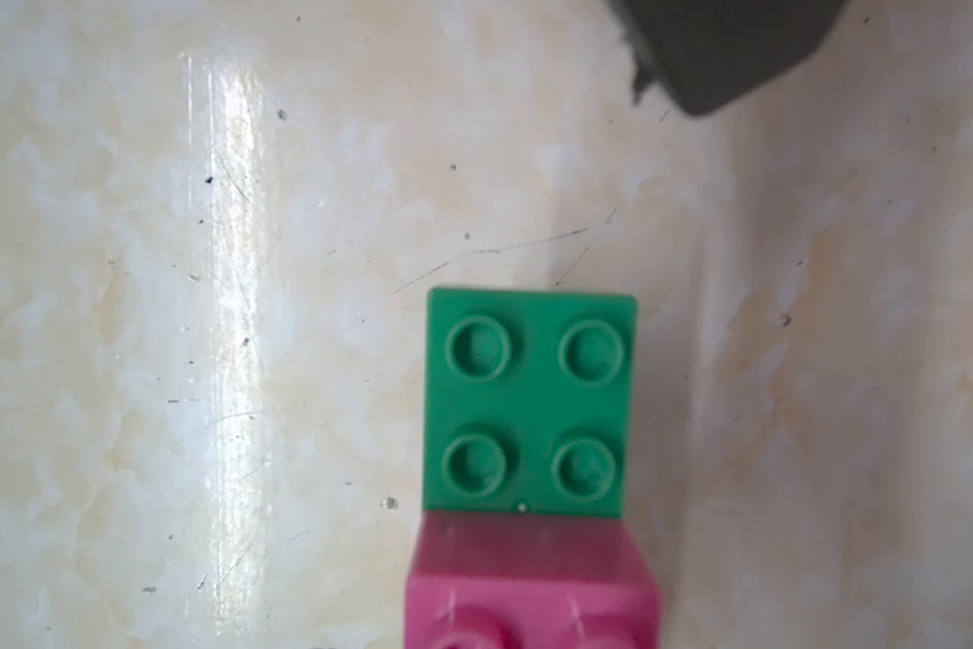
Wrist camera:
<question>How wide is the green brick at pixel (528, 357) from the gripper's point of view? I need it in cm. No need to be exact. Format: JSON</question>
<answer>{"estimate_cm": 3}</answer>
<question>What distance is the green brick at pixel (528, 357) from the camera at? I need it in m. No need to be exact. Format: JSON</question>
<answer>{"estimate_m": 0.08}</answer>
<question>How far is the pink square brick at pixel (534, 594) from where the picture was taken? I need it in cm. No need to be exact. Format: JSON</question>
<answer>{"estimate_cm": 7}</answer>
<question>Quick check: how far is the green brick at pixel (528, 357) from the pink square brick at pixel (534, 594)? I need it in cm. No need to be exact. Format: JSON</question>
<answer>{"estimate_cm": 3}</answer>
